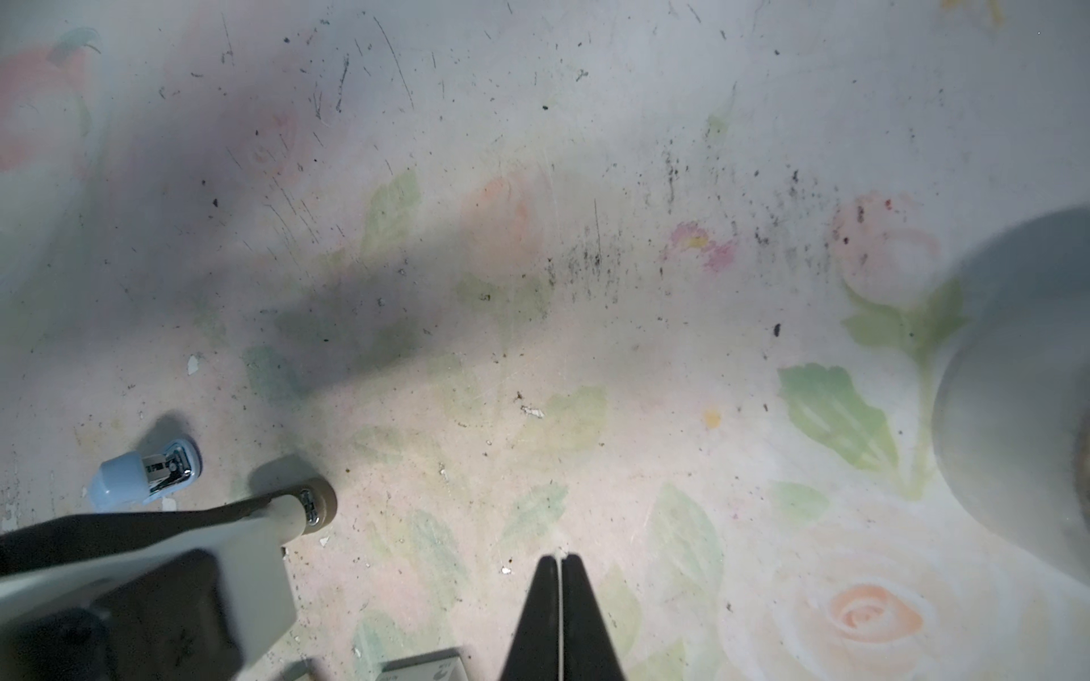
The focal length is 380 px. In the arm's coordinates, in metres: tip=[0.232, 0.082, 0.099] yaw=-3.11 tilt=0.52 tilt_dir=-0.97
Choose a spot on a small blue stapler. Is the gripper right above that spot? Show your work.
Small blue stapler: at (140, 475)
Spot straight below the gripper: (606, 464)
Error right in the image ≈ -0.263 m
Error up in the image ≈ -0.017 m
Image right, in the arm's axes = (cos(yaw), sin(yaw)) = (cos(-3.11), sin(-3.11)) = (-1.000, -0.032)
Image up, in the arm's axes = (-sin(yaw), cos(yaw)) = (0.032, -1.000)
Move = error right · image right + error up · image up = -0.263 · (-1.000, -0.032) + (-0.017) · (0.032, -1.000) = (0.262, 0.025) m
Goal = tip + move = (0.232, 0.082) + (0.262, 0.025) = (0.494, 0.107) m
Length of the move = √(0.262² + 0.025²) = 0.263 m
Lined up (within 0.02 m)? 0.263 ≥ 0.02, so no
